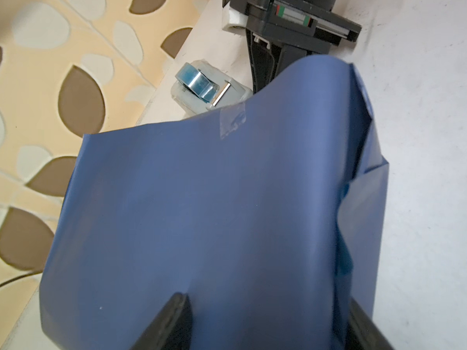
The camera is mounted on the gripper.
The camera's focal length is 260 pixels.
What lateral and vertical jog brings the TCP onto the line toward the wrapping paper at 208,193?
(a) left 27 millimetres, then up 19 millimetres
(b) right 27 millimetres, then up 19 millimetres
a
What's the distance between the gripper's fingertips and the tape dispenser at 208,91?
(a) 224 millimetres
(b) 1596 millimetres
(c) 431 millimetres
(d) 829 millimetres
a
How far ahead of the fingertips is the wrapping paper at 208,193, measured along the gripper's pointing direction?
(a) 10 millimetres
(b) 20 millimetres
(c) 44 millimetres
(d) 5 millimetres
c
